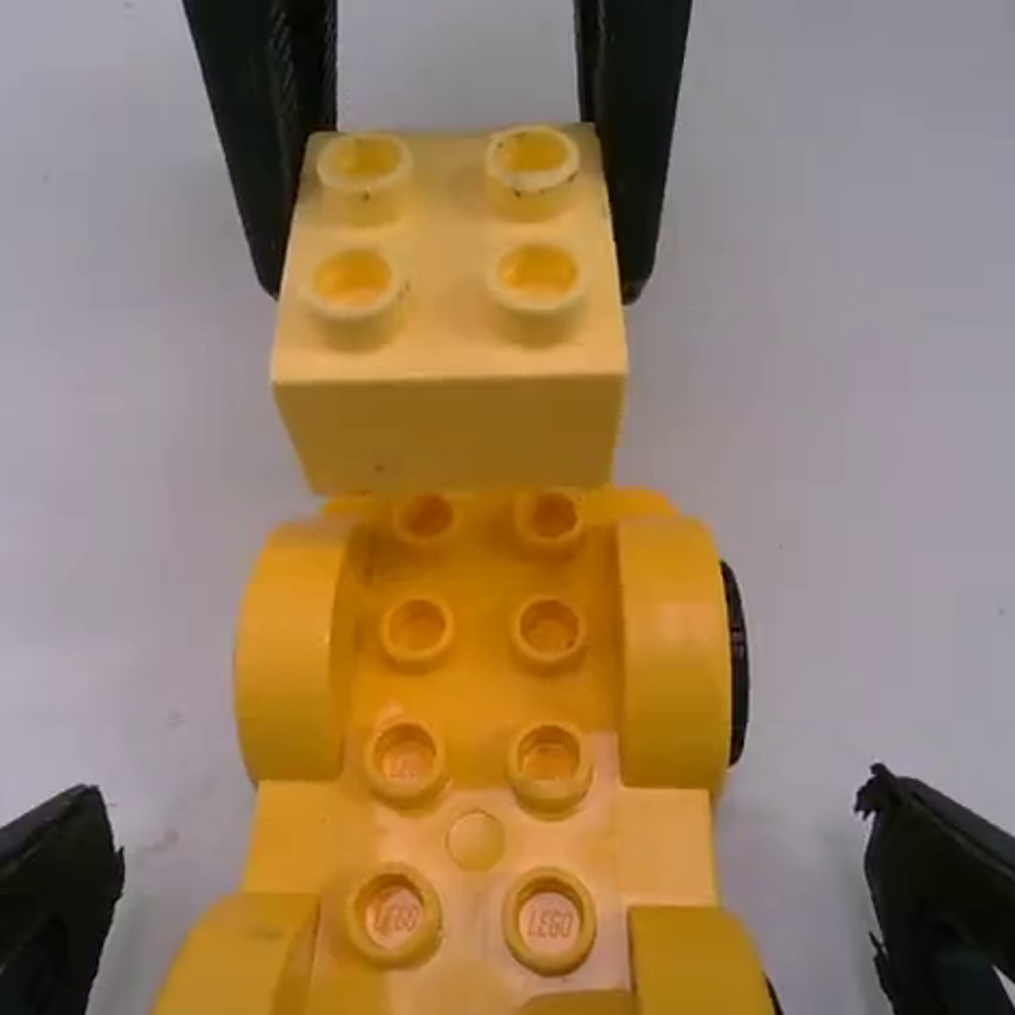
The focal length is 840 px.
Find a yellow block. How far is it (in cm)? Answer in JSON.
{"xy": [452, 342], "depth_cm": 7.5}
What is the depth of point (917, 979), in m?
0.084
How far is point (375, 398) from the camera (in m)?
0.075
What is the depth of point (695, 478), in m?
0.143
